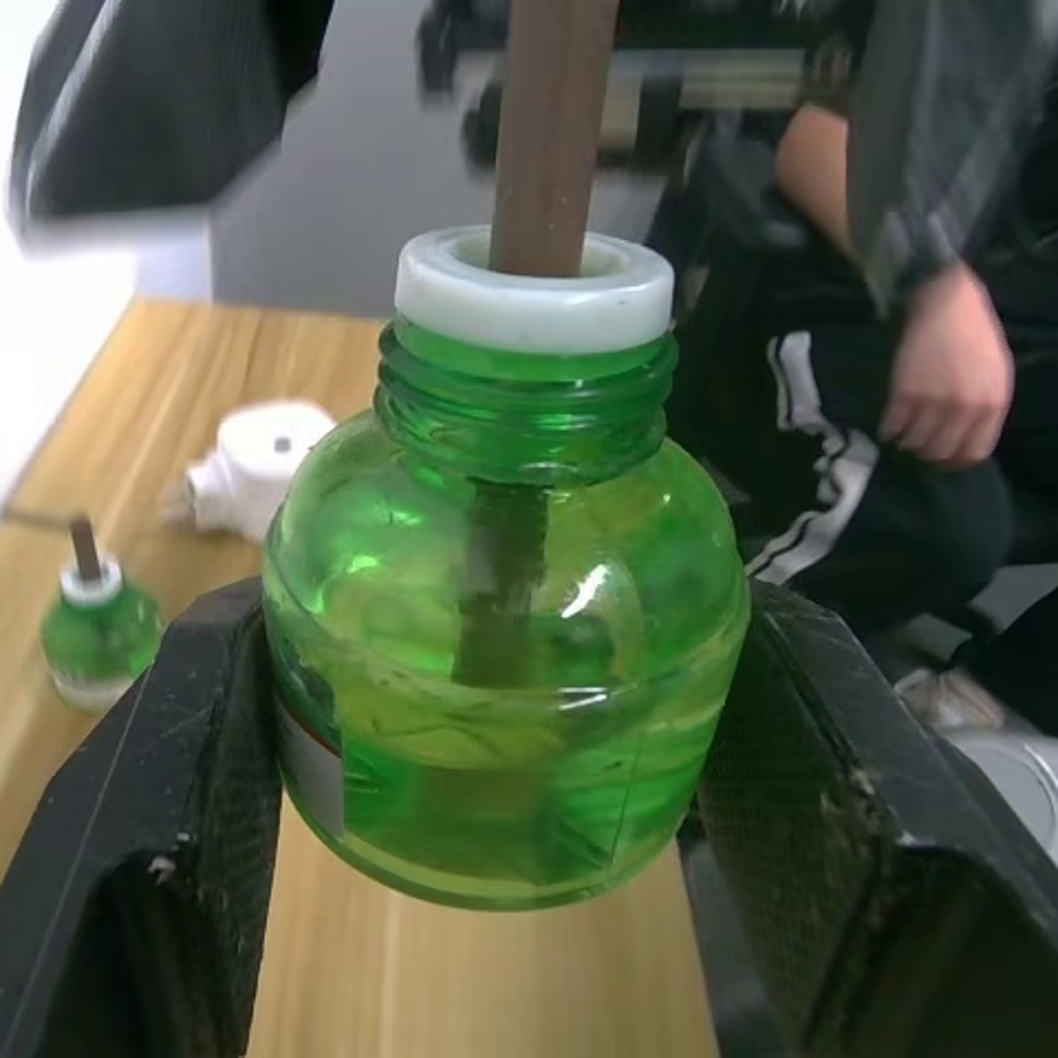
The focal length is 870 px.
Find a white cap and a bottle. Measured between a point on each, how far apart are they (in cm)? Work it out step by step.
White cap: pixel (611, 309), depth ≈ 6.1 cm
Bottle: pixel (508, 600), depth ≈ 6.6 cm
Offset across the image ≈ 2.2 cm
Depth offset = 6.6 − 6.1 = 0.5 cm
Distance = √(offset across the image² + depth offset²) = √(2.2² + 0.5²) = 2.3 cm
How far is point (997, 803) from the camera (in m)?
0.062
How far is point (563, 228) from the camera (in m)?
0.064
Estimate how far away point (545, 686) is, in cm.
6.7
